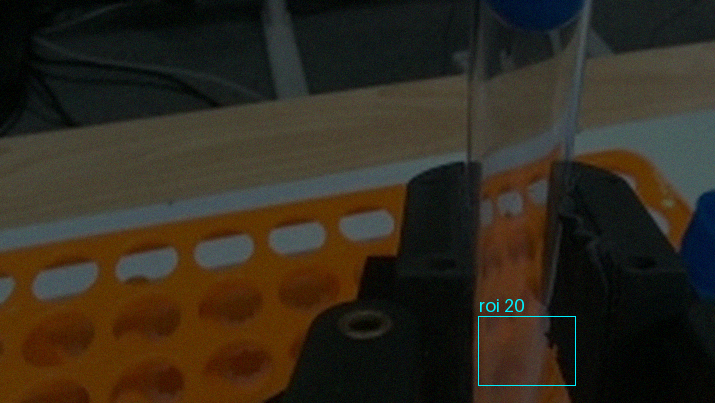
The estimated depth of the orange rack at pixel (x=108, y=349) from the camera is 188 mm.
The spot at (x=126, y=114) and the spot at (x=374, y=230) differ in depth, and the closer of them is the spot at (x=374, y=230).
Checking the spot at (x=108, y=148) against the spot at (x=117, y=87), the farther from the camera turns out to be the spot at (x=117, y=87).
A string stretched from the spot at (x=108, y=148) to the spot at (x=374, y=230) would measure 202 mm.
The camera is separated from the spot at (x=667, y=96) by 391 mm.
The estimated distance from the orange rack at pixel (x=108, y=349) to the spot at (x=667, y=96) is 346 mm.
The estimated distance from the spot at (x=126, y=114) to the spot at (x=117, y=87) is 113 mm.
